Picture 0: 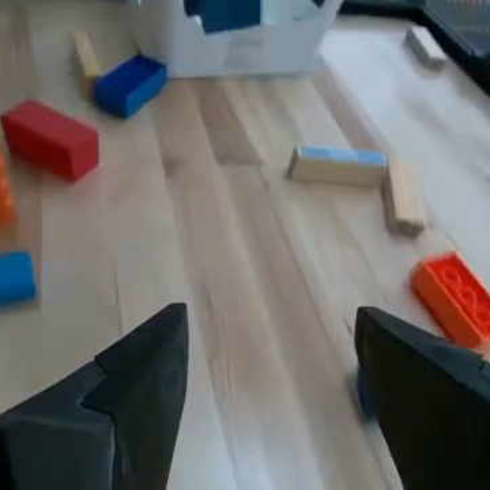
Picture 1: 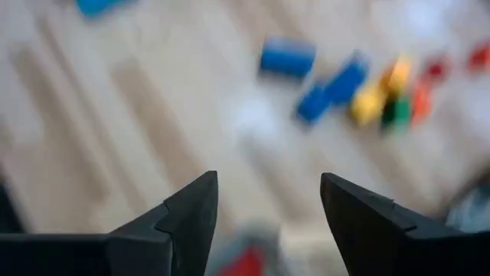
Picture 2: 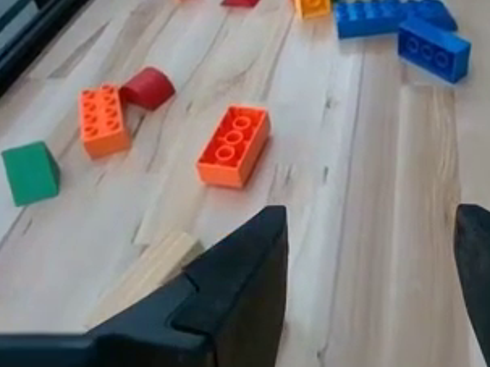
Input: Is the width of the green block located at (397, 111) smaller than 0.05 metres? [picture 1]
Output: yep
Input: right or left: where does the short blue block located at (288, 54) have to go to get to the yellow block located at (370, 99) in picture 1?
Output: right
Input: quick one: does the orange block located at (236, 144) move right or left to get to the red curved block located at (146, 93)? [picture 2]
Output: left
